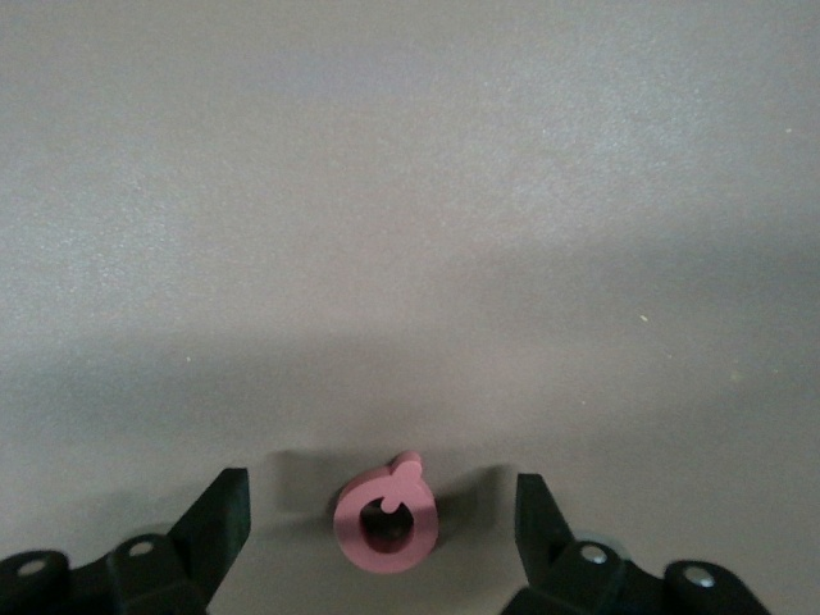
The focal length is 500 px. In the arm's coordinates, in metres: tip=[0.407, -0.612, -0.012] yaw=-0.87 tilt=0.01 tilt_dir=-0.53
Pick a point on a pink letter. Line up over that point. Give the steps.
Pink letter: at (386, 516)
Spot straight below the gripper: (382, 500)
Gap right in the picture ≈ 0.001 m
Gap up in the picture ≈ -0.003 m
Picture right, in the arm's axes = (cos(yaw), sin(yaw)) = (cos(-0.87), sin(-0.87)) = (0.645, -0.764)
Picture up, in the arm's axes = (-sin(yaw), cos(yaw)) = (0.764, 0.645)
Move = gap right * picture right + gap up * picture up = 0.001 * (0.645, -0.764) + (-0.003) * (0.764, 0.645) = (-0.002, -0.003) m
Target = tip + move = (0.407, -0.612) + (-0.002, -0.003) = (0.405, -0.615) m
Length of the move = sqrt((-0.002)^2 + (-0.003)^2) = 0.004 m
Lined up already (within 0.02 m)? 0.004 < 0.02, so yes
